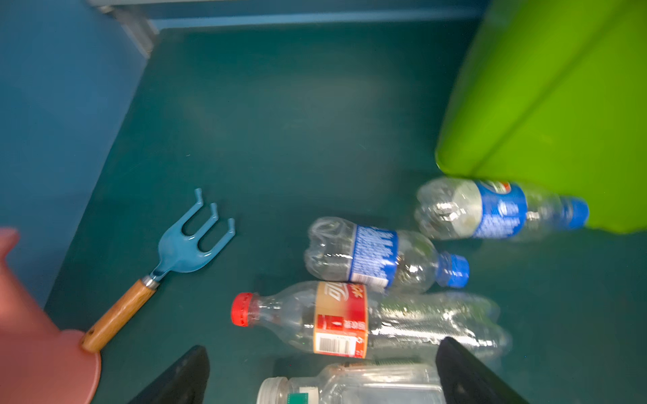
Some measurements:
Using the camera on the wrist, should the hand be nudged up or down to point right at the bin at <539, 108>? Answer: up
The red-capped bottle at <341, 320> — left of the gripper or not? Answer: Nope
Range to the bin at <539, 108>? (in cm) Answer: 17
left or right for the bin at <539, 108> Answer: right
How far must the end effector move forward until its tips are level with the red-capped bottle at <341, 320>? (in cm) Answer: 7
